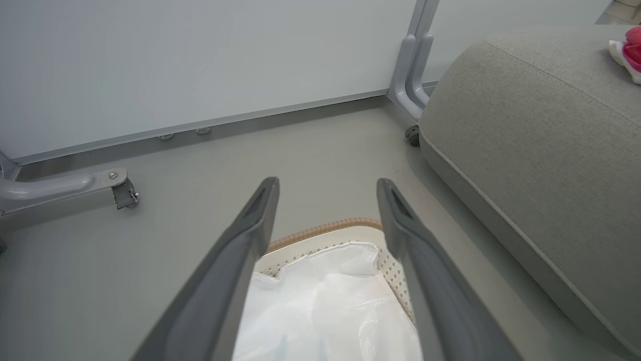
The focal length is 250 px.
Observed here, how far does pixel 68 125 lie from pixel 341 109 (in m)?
0.674

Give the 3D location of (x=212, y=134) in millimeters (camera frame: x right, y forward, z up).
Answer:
(-302, 673, 105)

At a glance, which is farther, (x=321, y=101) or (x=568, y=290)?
(x=321, y=101)

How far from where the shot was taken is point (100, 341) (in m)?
0.350

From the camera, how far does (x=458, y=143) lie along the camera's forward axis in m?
0.472

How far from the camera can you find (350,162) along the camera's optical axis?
0.641 meters

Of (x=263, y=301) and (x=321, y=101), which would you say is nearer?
(x=263, y=301)

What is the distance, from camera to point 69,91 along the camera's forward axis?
0.427m

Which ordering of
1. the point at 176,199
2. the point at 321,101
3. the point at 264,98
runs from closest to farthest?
the point at 176,199, the point at 264,98, the point at 321,101

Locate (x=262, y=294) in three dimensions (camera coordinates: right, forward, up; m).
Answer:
(-0.083, 0.342, -0.174)

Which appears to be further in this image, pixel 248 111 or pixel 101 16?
pixel 248 111

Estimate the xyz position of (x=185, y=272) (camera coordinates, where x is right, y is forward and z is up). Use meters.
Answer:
(-0.245, 0.430, -0.180)

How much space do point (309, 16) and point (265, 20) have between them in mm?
97

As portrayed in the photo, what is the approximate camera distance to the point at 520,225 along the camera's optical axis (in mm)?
401

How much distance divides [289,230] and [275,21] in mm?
431

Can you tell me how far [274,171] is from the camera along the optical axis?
23.61 inches

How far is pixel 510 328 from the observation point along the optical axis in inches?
16.03

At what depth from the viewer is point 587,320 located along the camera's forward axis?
0.345m

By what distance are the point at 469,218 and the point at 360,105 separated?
18.54 inches

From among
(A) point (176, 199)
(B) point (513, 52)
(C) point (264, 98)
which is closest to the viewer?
(B) point (513, 52)

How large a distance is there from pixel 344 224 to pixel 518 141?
30.0 cm

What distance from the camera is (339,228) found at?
1.146ft

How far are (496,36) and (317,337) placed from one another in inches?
22.85
